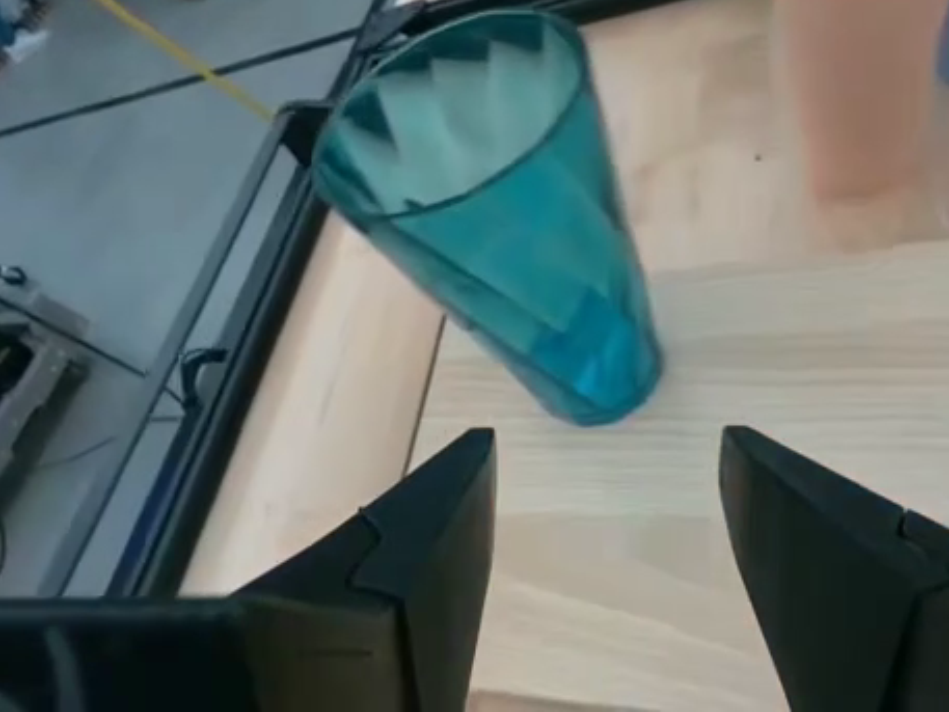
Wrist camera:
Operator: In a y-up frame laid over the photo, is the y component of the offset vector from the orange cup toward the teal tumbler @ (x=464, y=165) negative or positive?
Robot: negative
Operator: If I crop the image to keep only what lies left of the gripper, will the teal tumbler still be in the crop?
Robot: yes
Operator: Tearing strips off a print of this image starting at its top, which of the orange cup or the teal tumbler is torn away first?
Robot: the orange cup
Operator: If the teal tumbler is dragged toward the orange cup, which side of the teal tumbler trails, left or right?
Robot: left
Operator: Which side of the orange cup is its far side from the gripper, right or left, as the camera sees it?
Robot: right
